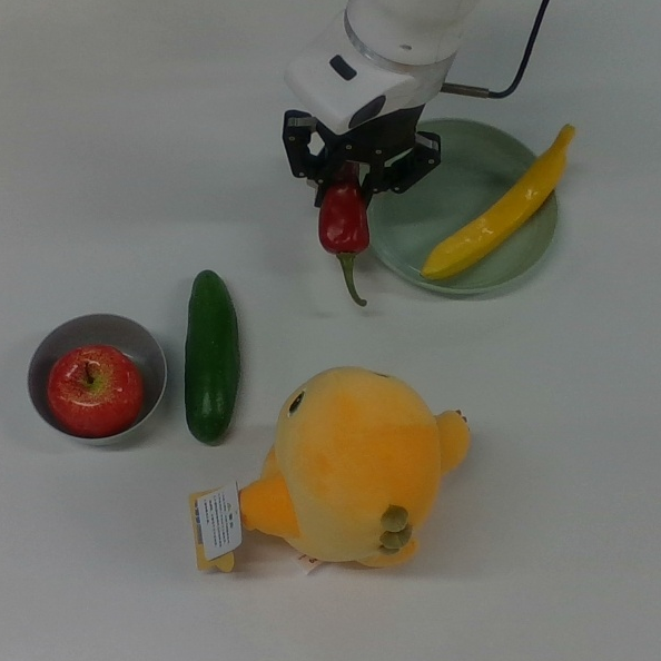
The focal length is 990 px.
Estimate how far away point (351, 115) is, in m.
0.701
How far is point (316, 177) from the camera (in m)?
0.869
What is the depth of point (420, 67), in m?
0.704
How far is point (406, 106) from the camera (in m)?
0.756
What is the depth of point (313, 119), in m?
0.820
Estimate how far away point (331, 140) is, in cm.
82.6
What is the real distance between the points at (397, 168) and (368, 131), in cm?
10.8
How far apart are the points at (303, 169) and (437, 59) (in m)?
0.189
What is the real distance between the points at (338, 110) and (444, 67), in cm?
9.0
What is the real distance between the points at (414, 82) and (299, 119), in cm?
13.7
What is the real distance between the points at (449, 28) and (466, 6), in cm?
2.2
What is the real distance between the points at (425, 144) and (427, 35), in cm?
16.0
